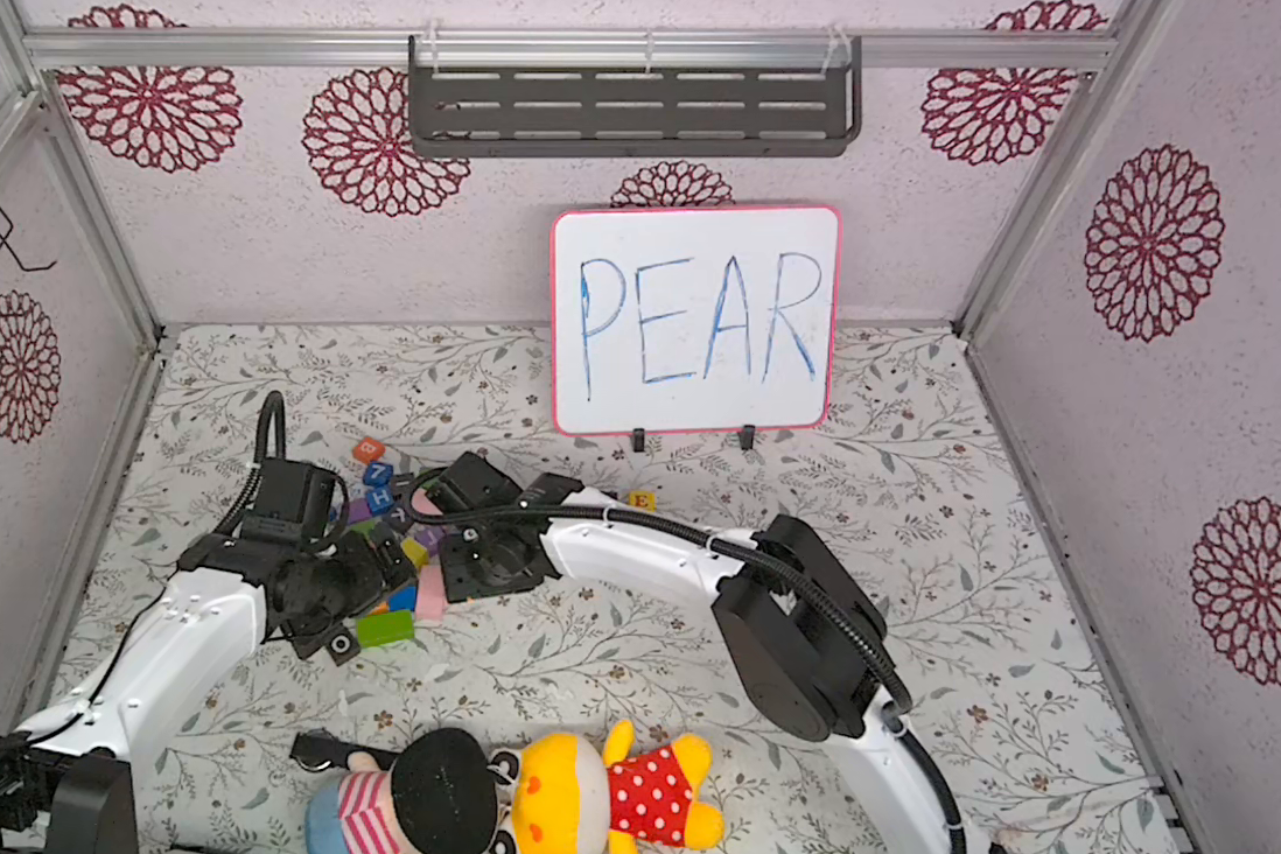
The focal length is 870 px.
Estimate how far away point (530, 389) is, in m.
1.170
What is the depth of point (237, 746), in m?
0.869
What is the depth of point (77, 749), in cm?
44.3
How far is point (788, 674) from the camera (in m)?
0.554
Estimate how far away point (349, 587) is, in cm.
77.7
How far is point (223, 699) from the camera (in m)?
0.898
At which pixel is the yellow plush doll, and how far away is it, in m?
(574, 805), 0.762 m
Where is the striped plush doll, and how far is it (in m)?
(434, 806), 0.743 m
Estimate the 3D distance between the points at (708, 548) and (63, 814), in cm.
40.5
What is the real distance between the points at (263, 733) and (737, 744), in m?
0.477
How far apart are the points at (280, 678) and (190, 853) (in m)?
0.261
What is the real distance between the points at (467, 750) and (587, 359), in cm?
47.4
